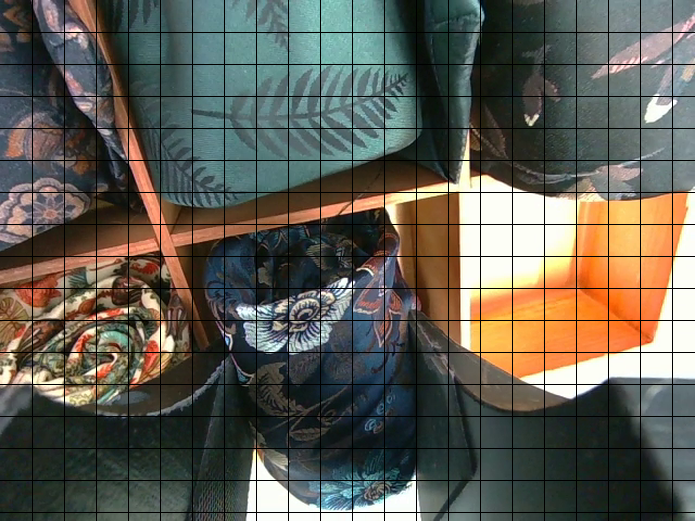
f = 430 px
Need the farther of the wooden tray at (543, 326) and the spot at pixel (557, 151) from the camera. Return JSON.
{"result": "wooden tray at (543, 326)"}
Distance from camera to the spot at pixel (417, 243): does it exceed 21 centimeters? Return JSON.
{"result": false}
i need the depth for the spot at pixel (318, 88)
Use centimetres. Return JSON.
{"result_cm": 8}
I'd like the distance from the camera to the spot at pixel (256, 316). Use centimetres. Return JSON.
{"result_cm": 10}
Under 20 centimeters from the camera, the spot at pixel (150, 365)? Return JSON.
{"result": true}
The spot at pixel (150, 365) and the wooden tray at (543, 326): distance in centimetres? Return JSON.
{"result_cm": 16}
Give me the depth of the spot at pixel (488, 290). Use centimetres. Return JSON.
{"result_cm": 20}
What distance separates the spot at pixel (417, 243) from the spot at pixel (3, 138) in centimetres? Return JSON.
{"result_cm": 13}
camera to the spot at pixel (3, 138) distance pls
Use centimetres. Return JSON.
{"result_cm": 9}
